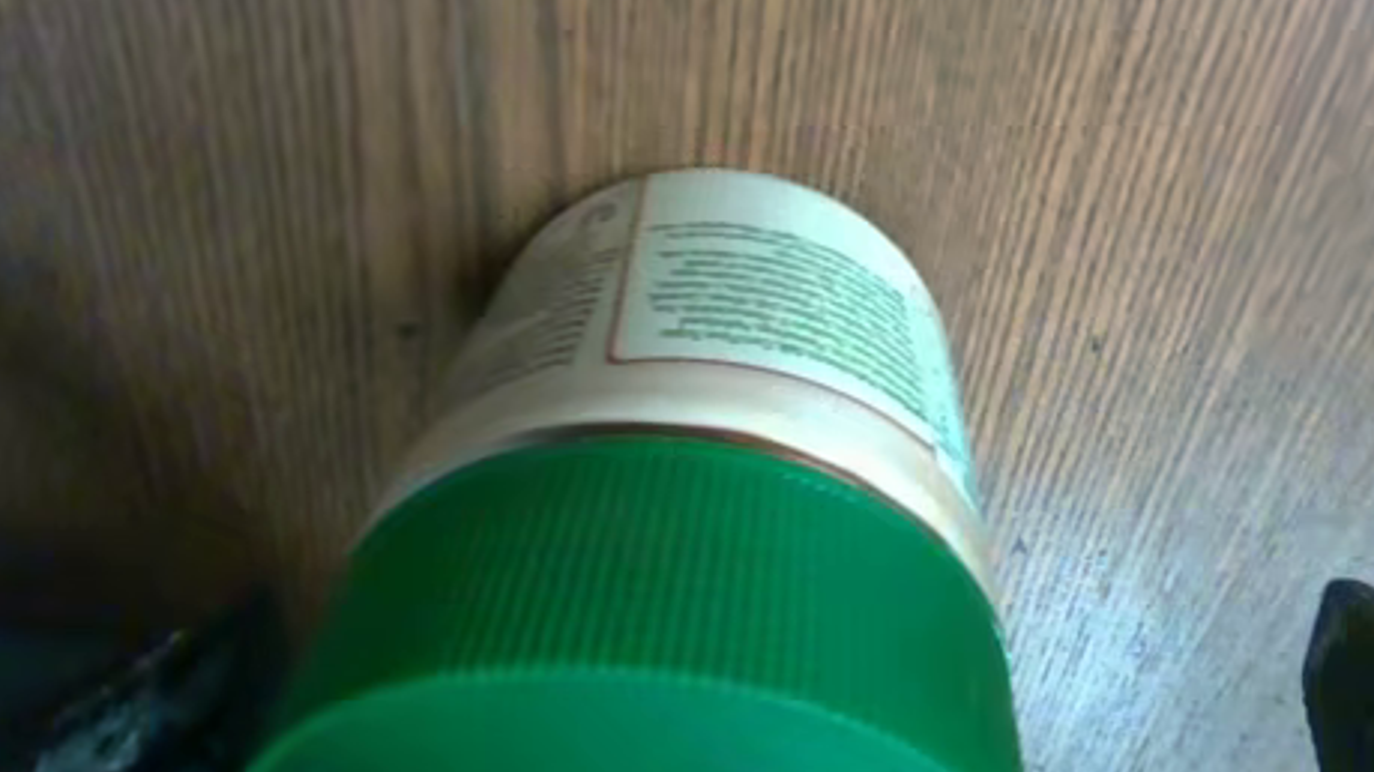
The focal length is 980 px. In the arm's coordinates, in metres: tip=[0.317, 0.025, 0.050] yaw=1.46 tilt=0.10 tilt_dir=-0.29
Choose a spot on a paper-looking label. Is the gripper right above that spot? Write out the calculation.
Paper-looking label: pixel (776, 297)
Going straight down, the gripper lands at: (820, 311)
Error right in the image ~ -0.004 m
Error up in the image ~ 0.025 m
Image right, in the arm's axes = (cos(yaw), sin(yaw)) = (cos(1.46), sin(1.46)) = (0.111, 0.994)
Image up, in the arm's axes = (-sin(yaw), cos(yaw)) = (-0.994, 0.111)
Move = error right * image right + error up * image up = -0.004 * (0.111, 0.994) + 0.025 * (-0.994, 0.111) = (-0.025, -0.001) m
Target = tip + move = (0.317, 0.025) + (-0.025, -0.001) = (0.292, 0.024) m
Distance to move = sqrt((-0.025)**2 + (-0.001)**2) = 0.025 m
Lined up (within 0.02 m)? 0.025 >= 0.02, so no
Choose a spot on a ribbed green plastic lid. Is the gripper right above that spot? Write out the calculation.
Ribbed green plastic lid: pixel (639, 656)
Going straight down, the gripper lands at: (820, 311)
Error right in the image ~ -0.011 m
Error up in the image ~ 0.023 m (as if seen from straight overhead; perspective puts the point's pixel below the landing spot)
Image right, in the arm's axes = (cos(yaw), sin(yaw)) = (cos(1.46), sin(1.46)) = (0.111, 0.994)
Image up, in the arm's axes = (-sin(yaw), cos(yaw)) = (-0.994, 0.111)
Move = error right * image right + error up * image up = -0.011 * (0.111, 0.994) + 0.023 * (-0.994, 0.111) = (-0.024, -0.008) m
Target = tip + move = (0.317, 0.025) + (-0.024, -0.008) = (0.293, 0.017) m
Distance to move = sqrt((-0.024)**2 + (-0.008)**2) = 0.025 m
Lined up (within 0.02 m)? 0.025 >= 0.02, so no
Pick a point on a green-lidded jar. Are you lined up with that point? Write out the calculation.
Green-lidded jar: pixel (728, 372)
Going straight down, the gripper lands at: (820, 311)
Error right in the image ~ -0.007 m
Error up in the image ~ 0.025 m (as if seen from straight overhead; perspective puts the point's pixel below the landing spot)
Image right, in the arm's axes = (cos(yaw), sin(yaw)) = (cos(1.46), sin(1.46)) = (0.111, 0.994)
Image up, in the arm's axes = (-sin(yaw), cos(yaw)) = (-0.994, 0.111)
Move = error right * image right + error up * image up = -0.007 * (0.111, 0.994) + 0.025 * (-0.994, 0.111) = (-0.026, -0.004) m
Target = tip + move = (0.317, 0.025) + (-0.026, -0.004) = (0.291, 0.021) m
Distance to move = sqrt((-0.026)**2 + (-0.004)**2) = 0.026 m
Lined up (within 0.02 m)? 0.026 >= 0.02, so no
